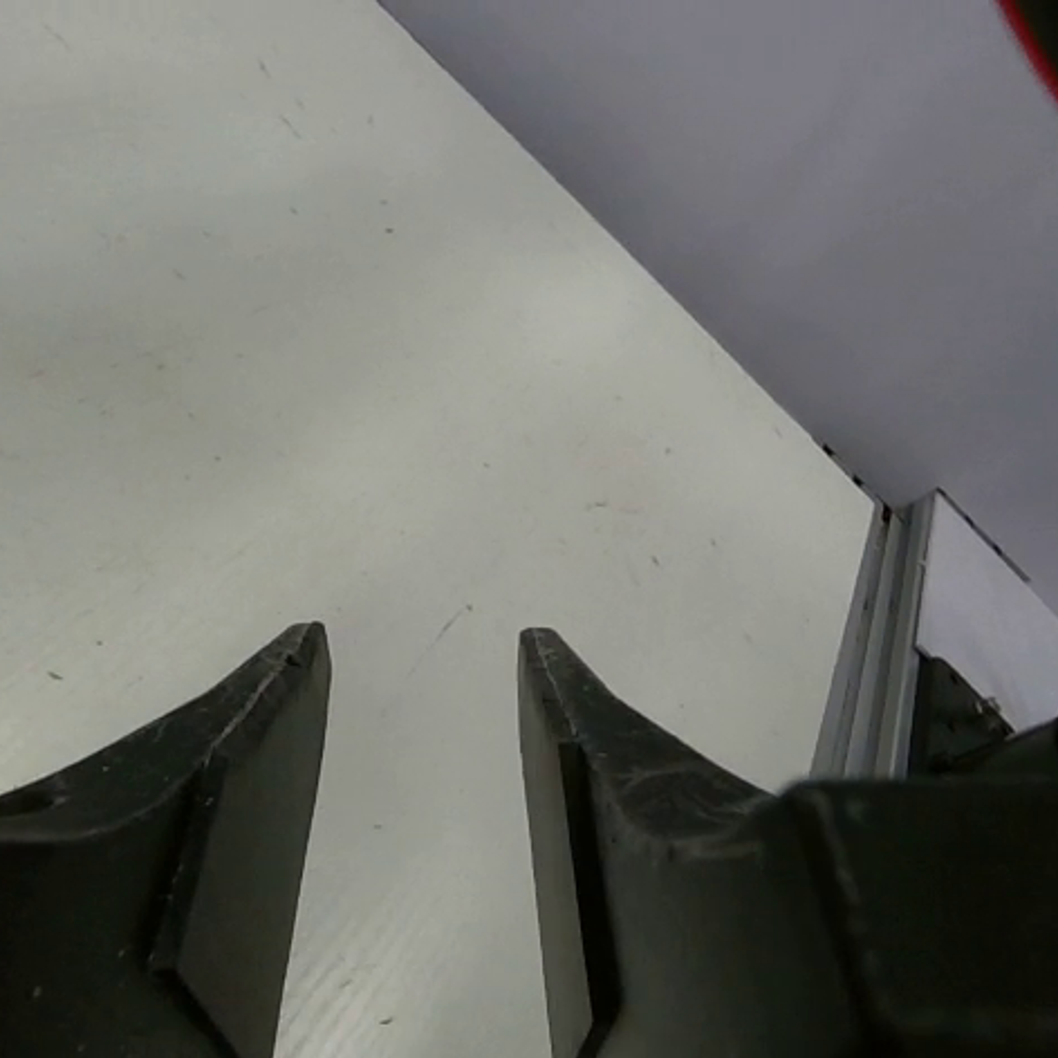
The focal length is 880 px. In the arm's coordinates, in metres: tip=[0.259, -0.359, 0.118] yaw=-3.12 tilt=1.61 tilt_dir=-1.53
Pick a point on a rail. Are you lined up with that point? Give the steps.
Rail: pixel (884, 651)
Going straight down, the gripper lands at: (202, 848)
Offset right in the picture ≈ 0.350 m
Offset up in the picture ≈ 0.189 m
Picture right, in the arm's axes = (cos(yaw), sin(yaw)) = (cos(-3.12), sin(-3.12)) = (-1.000, -0.022)
Picture up, in the arm's axes = (-sin(yaw), cos(yaw)) = (0.022, -1.000)
Move = offset right × picture right + offset up × picture up = 0.350 × (-1.000, -0.022) + 0.189 × (0.022, -1.000) = (-0.346, -0.197) m
New position = tip + move = (0.259, -0.359) + (-0.346, -0.197) = (-0.087, -0.556) m
Length of the move = √((-0.346)² + (-0.197)²) = 0.398 m
Lined up (within 0.02 m)? 0.398 ≥ 0.02, so no
